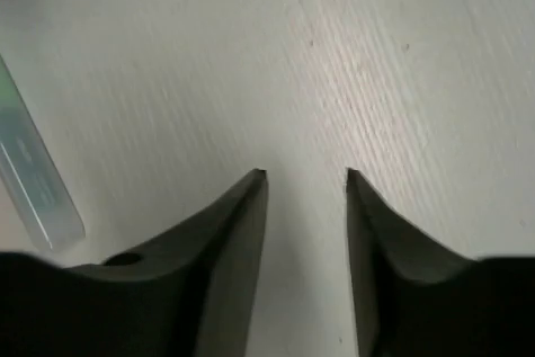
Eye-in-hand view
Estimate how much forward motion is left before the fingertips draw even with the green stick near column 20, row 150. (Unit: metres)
about 0.047 metres
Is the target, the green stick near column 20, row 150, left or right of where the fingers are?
left
